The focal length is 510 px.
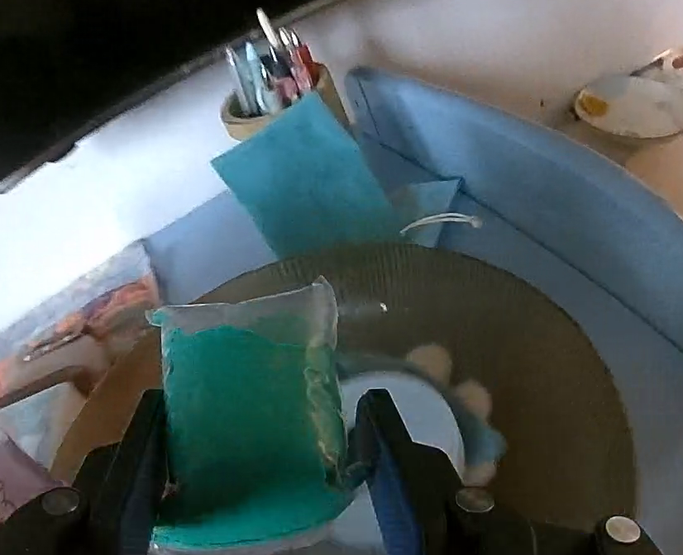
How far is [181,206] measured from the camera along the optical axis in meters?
0.529

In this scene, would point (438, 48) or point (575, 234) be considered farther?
point (438, 48)

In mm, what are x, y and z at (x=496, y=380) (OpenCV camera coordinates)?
(71, 46, 219)

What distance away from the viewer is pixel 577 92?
733 mm

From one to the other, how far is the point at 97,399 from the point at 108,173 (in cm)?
29.4

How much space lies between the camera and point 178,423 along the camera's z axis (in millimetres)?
100

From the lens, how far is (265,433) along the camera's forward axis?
0.327 feet

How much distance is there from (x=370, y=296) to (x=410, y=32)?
41.3cm

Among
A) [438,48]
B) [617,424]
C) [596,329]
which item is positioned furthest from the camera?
[438,48]

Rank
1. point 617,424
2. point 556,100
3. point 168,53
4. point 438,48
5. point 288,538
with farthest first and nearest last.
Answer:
1. point 556,100
2. point 438,48
3. point 168,53
4. point 617,424
5. point 288,538

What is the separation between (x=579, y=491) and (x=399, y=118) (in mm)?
367

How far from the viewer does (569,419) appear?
18.8 centimetres

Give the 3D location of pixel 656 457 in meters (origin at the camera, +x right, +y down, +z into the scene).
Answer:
(0.170, 0.092, 0.219)

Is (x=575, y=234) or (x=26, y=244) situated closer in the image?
(x=575, y=234)

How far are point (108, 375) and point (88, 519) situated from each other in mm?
221

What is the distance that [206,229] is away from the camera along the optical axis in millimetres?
499

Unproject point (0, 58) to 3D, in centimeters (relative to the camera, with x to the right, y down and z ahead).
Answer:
(-24.9, -16.8, 29.2)

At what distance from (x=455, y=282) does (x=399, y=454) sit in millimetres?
180

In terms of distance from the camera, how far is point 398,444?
0.096 metres

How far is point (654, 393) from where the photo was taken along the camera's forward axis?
0.244 metres

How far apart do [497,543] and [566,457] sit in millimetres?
128

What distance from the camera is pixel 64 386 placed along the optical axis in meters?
0.315

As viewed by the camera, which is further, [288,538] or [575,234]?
[575,234]
